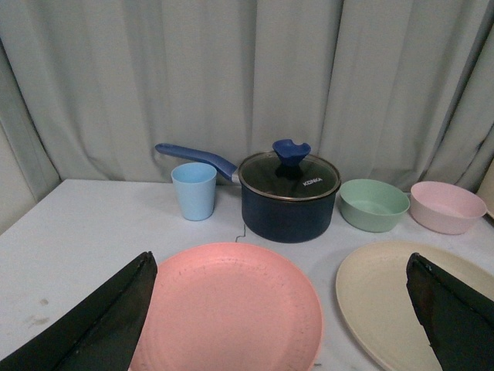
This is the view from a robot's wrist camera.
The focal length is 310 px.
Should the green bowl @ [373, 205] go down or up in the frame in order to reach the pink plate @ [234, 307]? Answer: down
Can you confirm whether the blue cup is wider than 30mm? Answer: yes
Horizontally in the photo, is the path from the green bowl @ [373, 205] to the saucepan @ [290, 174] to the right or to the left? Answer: left
